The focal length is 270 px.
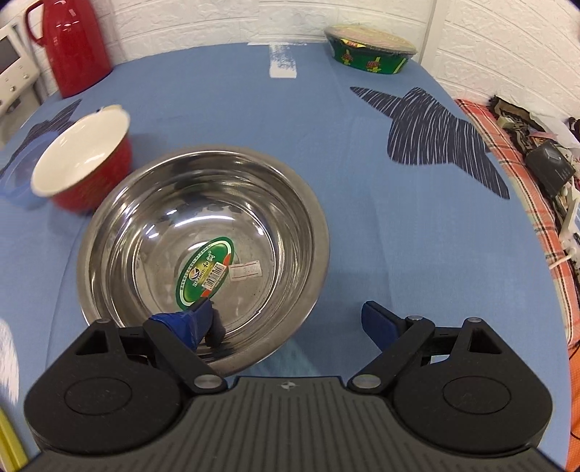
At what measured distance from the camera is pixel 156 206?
155mm

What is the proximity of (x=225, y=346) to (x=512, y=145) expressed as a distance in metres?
0.651

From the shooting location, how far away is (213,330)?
135 millimetres

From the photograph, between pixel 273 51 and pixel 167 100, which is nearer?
pixel 167 100

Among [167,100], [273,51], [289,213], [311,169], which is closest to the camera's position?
[289,213]

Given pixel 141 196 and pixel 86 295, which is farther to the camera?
pixel 141 196

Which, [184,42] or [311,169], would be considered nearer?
[311,169]

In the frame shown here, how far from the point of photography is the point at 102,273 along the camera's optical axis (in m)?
0.121

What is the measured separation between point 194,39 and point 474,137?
0.544 meters

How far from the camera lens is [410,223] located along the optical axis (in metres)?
0.201

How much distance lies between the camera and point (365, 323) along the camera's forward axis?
13.3cm

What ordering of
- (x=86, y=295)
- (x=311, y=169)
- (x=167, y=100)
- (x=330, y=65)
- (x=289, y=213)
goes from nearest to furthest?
1. (x=86, y=295)
2. (x=289, y=213)
3. (x=311, y=169)
4. (x=167, y=100)
5. (x=330, y=65)

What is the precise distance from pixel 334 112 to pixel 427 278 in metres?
0.209

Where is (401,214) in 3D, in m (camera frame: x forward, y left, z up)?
(0.206, -0.090, 0.019)

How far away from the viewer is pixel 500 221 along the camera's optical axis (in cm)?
20.7

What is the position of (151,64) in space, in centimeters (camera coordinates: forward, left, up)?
(40.2, 27.3, 34.0)

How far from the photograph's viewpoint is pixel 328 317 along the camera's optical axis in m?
0.161

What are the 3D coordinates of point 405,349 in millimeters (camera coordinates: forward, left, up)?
(70, -34, -33)

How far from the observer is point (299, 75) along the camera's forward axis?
342mm

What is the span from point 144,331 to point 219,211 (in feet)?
0.335

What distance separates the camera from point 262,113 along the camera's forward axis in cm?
27.9

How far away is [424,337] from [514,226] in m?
0.229

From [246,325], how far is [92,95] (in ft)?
1.650
